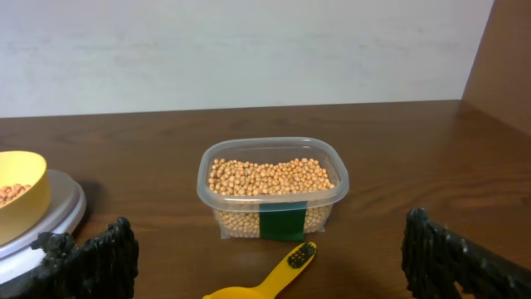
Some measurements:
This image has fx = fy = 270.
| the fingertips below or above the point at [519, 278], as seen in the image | above |
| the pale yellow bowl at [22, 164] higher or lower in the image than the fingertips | higher |
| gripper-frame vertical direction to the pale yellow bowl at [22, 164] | down |
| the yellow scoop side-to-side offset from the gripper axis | right: 4 centimetres |
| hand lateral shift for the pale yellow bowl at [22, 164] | left: 28 centimetres |
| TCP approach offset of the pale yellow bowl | 20 centimetres |
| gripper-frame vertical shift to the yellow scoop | down: 14 centimetres |
